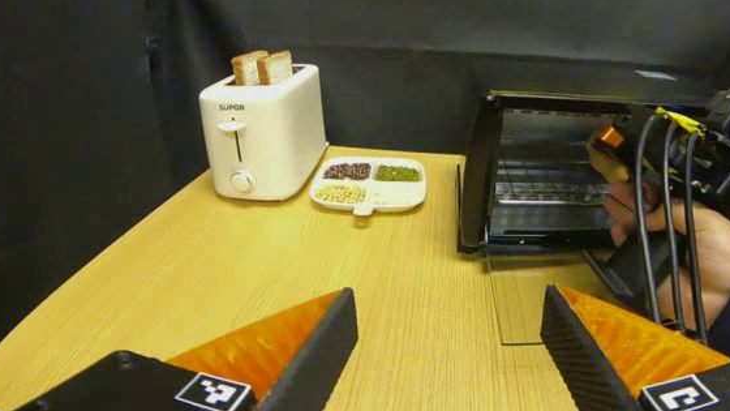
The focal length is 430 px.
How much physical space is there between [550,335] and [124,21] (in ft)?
2.666

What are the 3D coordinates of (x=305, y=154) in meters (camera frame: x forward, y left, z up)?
(0.551, 0.080, 0.074)

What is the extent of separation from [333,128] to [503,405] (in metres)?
0.636

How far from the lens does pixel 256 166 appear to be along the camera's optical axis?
49.0cm

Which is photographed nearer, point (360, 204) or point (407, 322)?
point (407, 322)

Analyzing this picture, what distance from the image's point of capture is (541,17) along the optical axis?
62.5cm

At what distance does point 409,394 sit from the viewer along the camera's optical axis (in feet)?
0.870

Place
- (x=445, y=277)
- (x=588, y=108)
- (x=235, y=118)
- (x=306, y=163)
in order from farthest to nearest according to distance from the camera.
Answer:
(x=306, y=163) → (x=235, y=118) → (x=445, y=277) → (x=588, y=108)

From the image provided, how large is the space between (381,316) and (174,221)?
285 millimetres

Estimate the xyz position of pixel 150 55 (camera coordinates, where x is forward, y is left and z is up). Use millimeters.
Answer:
(697, 441, 296)

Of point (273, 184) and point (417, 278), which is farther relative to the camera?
point (273, 184)

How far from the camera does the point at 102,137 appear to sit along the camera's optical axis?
66.8cm

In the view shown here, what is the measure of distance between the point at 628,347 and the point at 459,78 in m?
0.682

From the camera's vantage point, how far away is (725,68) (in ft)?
1.805

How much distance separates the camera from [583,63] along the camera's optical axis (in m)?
0.651

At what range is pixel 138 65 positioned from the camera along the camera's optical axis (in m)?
0.681

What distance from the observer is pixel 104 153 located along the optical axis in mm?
684

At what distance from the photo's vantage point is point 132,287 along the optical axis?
358mm

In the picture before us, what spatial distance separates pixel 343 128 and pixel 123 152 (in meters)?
0.451

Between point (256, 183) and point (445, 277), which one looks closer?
point (445, 277)

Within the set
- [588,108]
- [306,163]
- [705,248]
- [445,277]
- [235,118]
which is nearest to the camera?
[705,248]

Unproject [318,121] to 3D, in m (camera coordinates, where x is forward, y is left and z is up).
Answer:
(0.614, 0.072, 0.139)

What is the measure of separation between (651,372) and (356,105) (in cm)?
71.8
